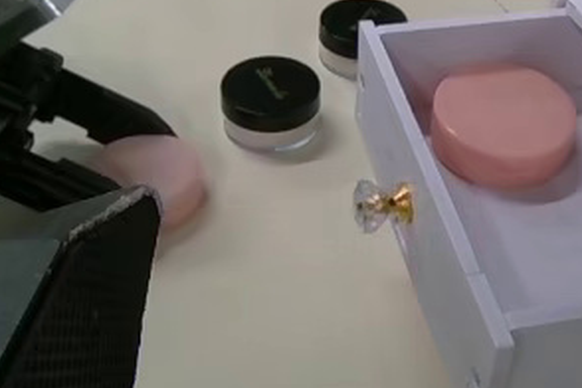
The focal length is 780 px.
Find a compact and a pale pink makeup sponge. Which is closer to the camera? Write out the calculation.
Compact: at (268, 94), depth ≈ 41.9 cm
Pale pink makeup sponge: at (505, 123), depth ≈ 29.0 cm
Depths: 29.0 < 41.9
Answer: pale pink makeup sponge
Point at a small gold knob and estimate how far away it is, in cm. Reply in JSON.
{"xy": [375, 204], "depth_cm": 25.7}
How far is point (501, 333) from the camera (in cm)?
19.2
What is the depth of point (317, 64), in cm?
48.7
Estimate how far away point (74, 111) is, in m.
0.39
